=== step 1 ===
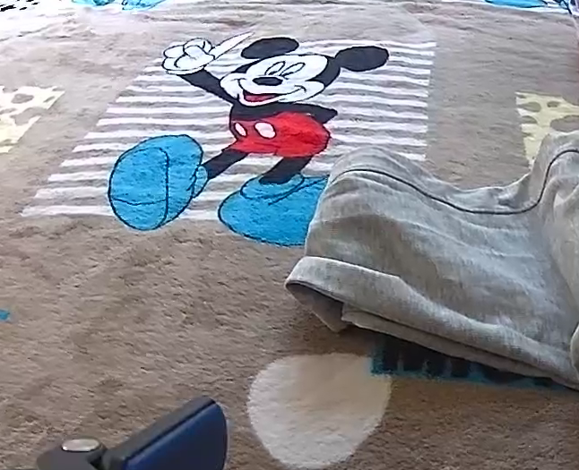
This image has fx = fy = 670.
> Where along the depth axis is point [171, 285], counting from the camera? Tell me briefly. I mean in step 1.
In camera coordinates, point [171, 285] has a depth of 16.3 in.
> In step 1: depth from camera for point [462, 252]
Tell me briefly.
The depth of point [462, 252] is 14.8 in.
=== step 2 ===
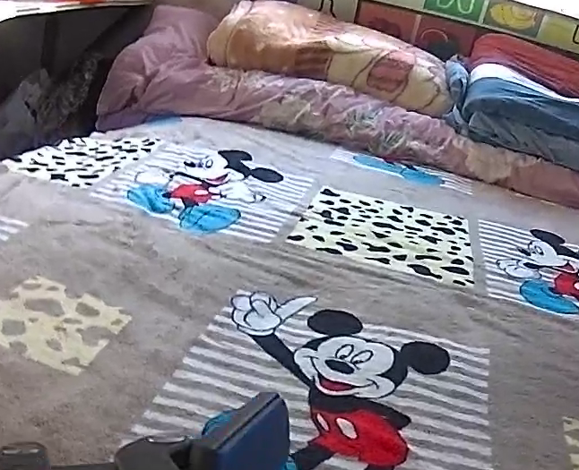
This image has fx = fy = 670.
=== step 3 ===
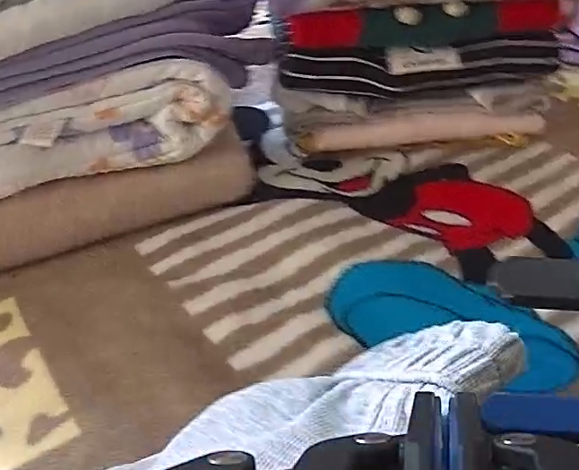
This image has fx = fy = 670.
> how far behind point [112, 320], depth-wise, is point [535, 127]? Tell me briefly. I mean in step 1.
The camera's distance to point [535, 127] is greater than its distance to point [112, 320] by 5.5 in.
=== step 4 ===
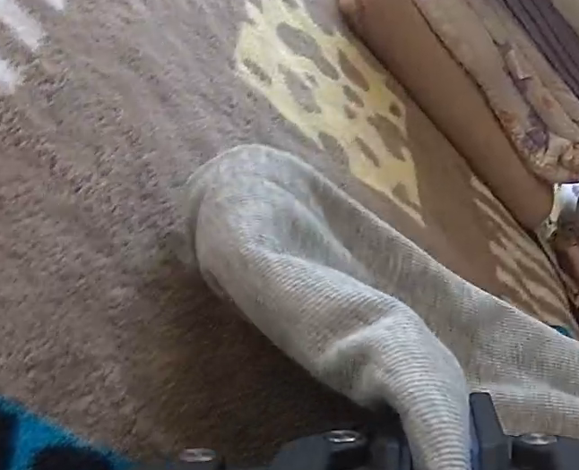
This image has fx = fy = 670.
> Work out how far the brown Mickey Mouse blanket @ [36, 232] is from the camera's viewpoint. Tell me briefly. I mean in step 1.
The depth of the brown Mickey Mouse blanket @ [36, 232] is 18.6 in.
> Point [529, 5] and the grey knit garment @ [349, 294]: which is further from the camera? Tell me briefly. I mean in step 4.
As for point [529, 5] and the grey knit garment @ [349, 294], the farther away is point [529, 5].
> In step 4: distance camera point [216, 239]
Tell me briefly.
Along the camera's viewing axis, point [216, 239] is 6.6 in out.
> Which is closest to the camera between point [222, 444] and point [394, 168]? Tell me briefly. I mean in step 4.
In the comparison between point [222, 444] and point [394, 168], the closer to the camera is point [222, 444].
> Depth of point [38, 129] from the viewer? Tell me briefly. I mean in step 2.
Point [38, 129] has a depth from the camera of 72.5 in.
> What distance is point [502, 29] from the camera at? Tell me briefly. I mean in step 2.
Along the camera's viewing axis, point [502, 29] is 70.0 in out.
